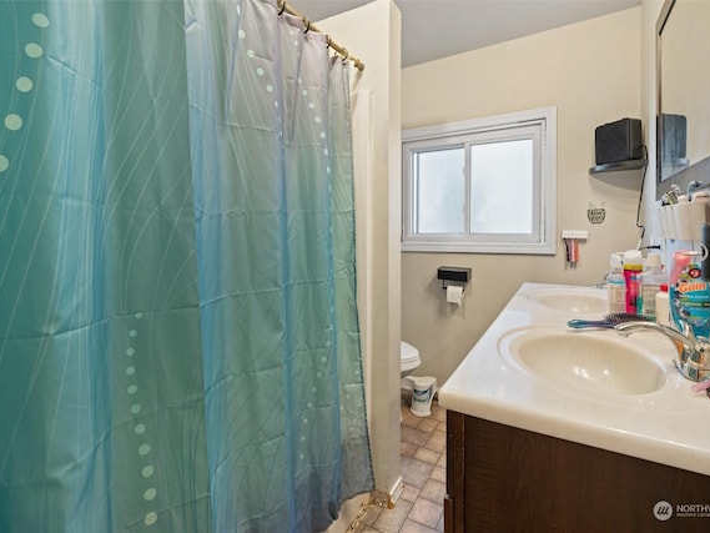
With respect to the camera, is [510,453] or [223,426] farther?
[223,426]

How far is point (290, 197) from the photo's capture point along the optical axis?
1.04m

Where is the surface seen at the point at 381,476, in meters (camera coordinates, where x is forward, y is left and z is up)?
(1.52, -0.11, -0.92)

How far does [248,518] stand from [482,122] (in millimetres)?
2406

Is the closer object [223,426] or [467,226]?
[223,426]

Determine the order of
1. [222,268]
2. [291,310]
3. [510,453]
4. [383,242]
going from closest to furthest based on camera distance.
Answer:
[510,453] → [222,268] → [291,310] → [383,242]

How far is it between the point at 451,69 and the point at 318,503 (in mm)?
2601

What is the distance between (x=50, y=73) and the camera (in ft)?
1.59

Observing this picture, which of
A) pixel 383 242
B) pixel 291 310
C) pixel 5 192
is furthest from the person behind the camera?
pixel 383 242

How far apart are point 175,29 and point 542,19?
2.19 metres

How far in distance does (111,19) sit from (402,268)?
2217 mm

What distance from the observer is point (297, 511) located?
1066 mm

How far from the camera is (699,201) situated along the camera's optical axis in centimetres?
87

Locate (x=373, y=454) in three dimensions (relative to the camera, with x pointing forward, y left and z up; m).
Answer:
(1.52, -0.08, -0.84)

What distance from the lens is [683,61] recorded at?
111 cm

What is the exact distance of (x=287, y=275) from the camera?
3.39 ft

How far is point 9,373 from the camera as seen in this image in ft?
1.56

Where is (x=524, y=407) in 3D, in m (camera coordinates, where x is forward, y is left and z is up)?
(0.60, -0.29, -0.24)

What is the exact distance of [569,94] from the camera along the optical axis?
2.06 metres

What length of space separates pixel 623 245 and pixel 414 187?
1338 millimetres

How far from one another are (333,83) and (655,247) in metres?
1.45

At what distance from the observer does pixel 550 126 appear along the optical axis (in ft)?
6.88
